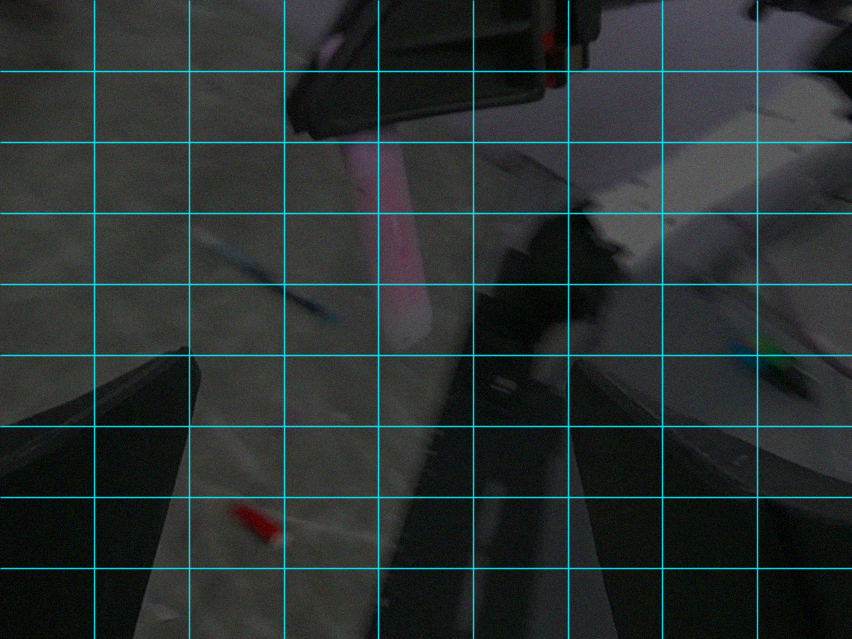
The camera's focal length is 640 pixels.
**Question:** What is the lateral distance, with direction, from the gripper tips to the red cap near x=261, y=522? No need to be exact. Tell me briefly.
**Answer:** 90mm left, more or less.

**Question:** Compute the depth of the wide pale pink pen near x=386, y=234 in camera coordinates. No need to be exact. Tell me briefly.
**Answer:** I'd say 238mm.

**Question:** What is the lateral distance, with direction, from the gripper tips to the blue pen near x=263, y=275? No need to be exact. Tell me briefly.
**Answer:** Approximately 117mm left.

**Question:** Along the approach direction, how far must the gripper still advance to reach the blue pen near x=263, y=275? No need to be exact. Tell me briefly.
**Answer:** The blue pen near x=263, y=275 is 267mm ahead.

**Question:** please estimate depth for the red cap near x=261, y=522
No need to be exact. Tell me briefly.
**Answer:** 410mm or so.

